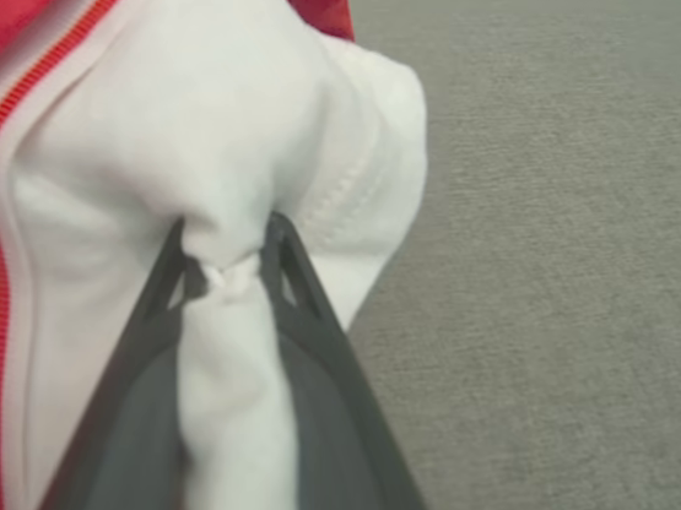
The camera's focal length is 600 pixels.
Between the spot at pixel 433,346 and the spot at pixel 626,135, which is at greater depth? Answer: the spot at pixel 626,135
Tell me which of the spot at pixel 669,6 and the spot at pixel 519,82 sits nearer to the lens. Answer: the spot at pixel 519,82
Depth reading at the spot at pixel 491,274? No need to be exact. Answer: 195 millimetres
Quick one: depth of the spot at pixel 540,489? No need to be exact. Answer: 160 millimetres
